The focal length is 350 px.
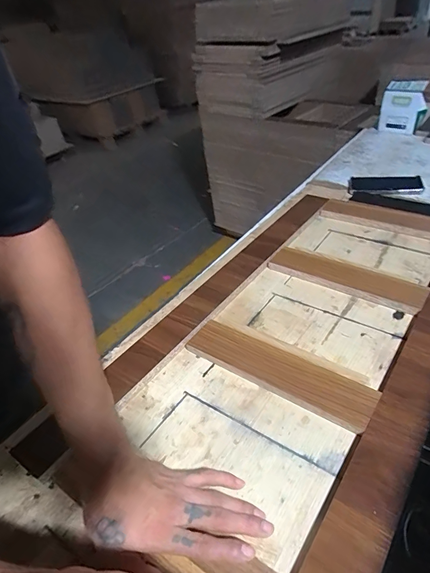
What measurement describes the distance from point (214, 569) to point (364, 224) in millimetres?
675

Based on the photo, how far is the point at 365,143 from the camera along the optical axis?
111.7 centimetres

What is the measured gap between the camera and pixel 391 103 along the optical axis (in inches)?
43.92

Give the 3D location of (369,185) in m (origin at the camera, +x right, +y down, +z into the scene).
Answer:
(0.391, -0.248, 0.884)

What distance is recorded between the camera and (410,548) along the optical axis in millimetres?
275

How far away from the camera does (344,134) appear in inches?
58.29

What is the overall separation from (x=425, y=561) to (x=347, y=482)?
90 mm

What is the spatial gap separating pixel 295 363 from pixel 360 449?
0.450 feet

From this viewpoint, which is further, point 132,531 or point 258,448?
point 258,448

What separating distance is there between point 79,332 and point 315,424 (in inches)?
11.19

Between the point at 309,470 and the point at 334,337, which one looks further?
the point at 334,337

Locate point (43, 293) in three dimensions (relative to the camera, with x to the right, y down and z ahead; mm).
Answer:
(-152, 9, 334)

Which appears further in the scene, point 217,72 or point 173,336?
point 217,72

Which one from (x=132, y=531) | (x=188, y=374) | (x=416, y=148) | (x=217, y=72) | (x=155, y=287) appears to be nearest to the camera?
(x=132, y=531)

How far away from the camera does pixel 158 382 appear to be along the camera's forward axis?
488mm

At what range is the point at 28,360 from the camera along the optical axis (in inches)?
13.22

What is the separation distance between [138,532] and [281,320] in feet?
1.156

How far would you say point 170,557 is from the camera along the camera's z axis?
299 millimetres

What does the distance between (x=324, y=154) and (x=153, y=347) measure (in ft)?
4.479

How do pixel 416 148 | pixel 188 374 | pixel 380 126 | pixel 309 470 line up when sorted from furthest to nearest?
1. pixel 380 126
2. pixel 416 148
3. pixel 188 374
4. pixel 309 470

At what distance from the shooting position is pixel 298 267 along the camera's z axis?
2.080 feet

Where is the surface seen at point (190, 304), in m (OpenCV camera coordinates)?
(-0.038, 0.033, 0.586)

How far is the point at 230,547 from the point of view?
287 millimetres
